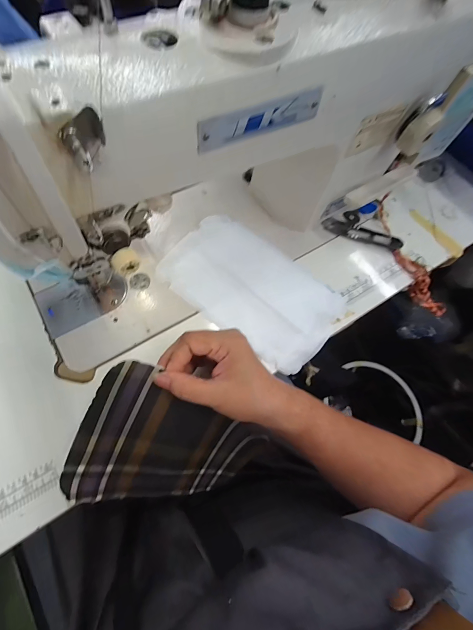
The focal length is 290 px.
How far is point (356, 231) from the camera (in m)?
0.399
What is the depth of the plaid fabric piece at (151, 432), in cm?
29.2
